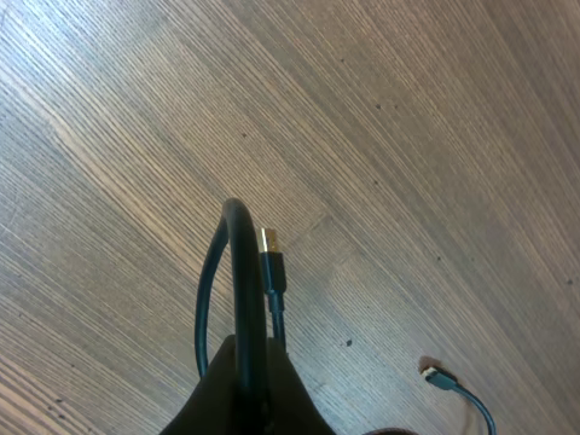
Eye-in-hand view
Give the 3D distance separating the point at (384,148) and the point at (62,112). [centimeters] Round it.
about 22 cm
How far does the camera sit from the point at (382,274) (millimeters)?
about 309 mm
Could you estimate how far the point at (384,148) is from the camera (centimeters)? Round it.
about 29 cm
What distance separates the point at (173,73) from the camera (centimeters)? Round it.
about 24 cm
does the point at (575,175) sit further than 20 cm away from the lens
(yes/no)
yes
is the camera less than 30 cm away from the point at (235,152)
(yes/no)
yes
